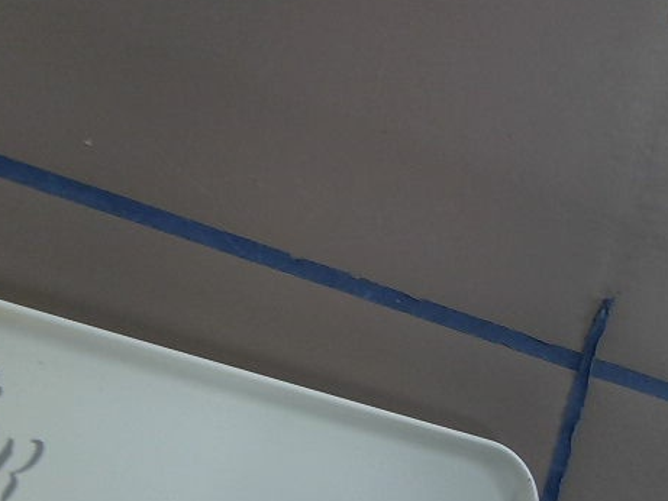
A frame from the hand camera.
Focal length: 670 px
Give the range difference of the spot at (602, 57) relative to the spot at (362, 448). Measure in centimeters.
Estimated 5.2 centimeters.
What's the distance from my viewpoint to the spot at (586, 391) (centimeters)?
Close to 35.0 centimeters.
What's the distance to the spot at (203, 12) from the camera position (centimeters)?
Approximately 34.4 centimeters.
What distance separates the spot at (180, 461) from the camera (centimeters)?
Depth: 31.1 centimeters.
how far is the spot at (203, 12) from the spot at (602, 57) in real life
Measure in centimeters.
About 21.8 centimeters.
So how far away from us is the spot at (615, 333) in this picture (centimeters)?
Approximately 35.7 centimeters.
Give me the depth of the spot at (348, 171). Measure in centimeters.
Close to 34.5 centimeters.
